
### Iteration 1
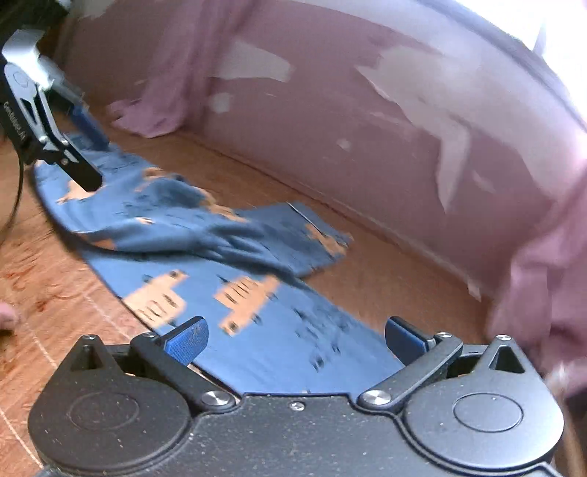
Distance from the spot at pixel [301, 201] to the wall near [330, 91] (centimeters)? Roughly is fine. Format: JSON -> {"answer_cm": 27}
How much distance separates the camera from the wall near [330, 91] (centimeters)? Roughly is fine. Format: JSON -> {"answer_cm": 54}

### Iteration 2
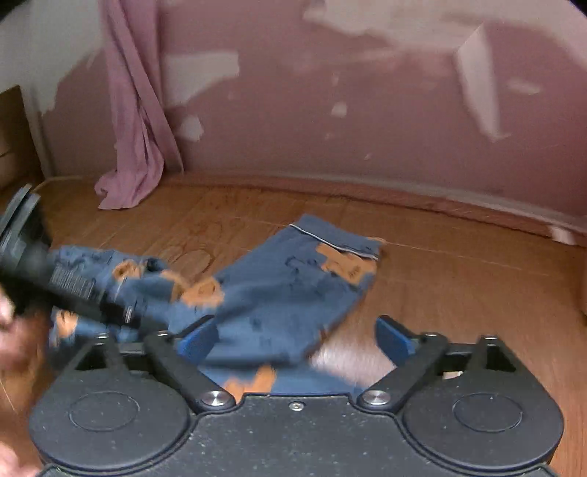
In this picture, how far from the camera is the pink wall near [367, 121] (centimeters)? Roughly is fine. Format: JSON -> {"answer_cm": 41}
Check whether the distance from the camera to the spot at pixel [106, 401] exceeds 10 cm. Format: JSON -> {"answer": false}
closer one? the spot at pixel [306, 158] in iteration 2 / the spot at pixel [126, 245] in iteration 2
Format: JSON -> {"answer": "spot at pixel [126, 245] in iteration 2"}
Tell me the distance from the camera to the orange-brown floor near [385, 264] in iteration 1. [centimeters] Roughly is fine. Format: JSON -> {"answer_cm": 44}
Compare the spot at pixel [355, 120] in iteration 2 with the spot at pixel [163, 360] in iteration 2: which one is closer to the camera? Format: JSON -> {"answer": "spot at pixel [163, 360] in iteration 2"}
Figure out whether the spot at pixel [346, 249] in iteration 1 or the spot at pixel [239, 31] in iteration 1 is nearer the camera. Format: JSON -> {"answer": "spot at pixel [346, 249] in iteration 1"}
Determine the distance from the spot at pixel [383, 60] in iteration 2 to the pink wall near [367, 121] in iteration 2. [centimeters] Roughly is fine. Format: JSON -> {"answer_cm": 11}
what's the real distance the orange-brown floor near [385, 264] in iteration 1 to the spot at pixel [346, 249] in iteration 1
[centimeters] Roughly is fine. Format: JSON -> {"answer_cm": 8}
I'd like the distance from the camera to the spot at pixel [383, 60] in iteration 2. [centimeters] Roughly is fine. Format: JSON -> {"answer_cm": 33}
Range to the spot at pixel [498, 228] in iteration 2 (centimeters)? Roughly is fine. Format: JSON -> {"answer_cm": 32}
